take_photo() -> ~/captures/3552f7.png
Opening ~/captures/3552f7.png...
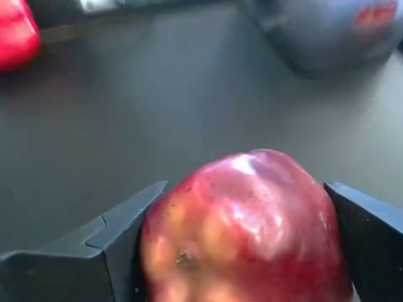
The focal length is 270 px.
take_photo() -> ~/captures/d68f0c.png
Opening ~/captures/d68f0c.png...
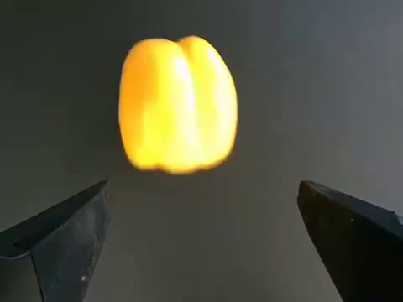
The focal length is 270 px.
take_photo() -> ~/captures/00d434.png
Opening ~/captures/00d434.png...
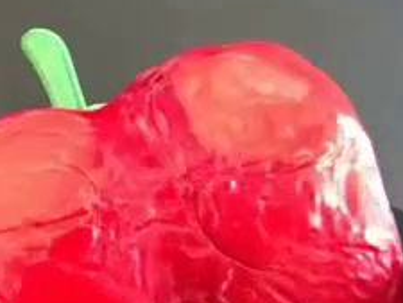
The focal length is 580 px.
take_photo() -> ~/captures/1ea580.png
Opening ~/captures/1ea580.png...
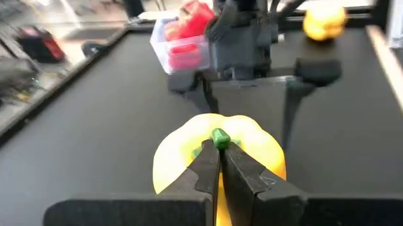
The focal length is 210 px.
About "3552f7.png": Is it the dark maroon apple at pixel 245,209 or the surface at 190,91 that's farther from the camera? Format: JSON {"value": "surface at 190,91"}
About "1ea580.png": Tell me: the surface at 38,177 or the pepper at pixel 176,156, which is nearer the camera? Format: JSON {"value": "pepper at pixel 176,156"}
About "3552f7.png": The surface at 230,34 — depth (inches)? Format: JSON {"value_in": 13.6}
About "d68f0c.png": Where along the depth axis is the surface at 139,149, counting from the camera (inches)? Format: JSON {"value_in": 5.6}
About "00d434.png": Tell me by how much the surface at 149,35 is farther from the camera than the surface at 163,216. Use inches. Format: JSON {"value_in": 3.3}
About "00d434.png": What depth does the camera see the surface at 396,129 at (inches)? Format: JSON {"value_in": 6.6}
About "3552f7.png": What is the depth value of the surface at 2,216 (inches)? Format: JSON {"value_in": 8.2}
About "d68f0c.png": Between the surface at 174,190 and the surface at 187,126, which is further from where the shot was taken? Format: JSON {"value": "surface at 174,190"}
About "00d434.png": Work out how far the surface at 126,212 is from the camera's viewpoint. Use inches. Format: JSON {"value_in": 2.8}
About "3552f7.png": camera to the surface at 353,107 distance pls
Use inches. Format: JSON {"value_in": 9.9}
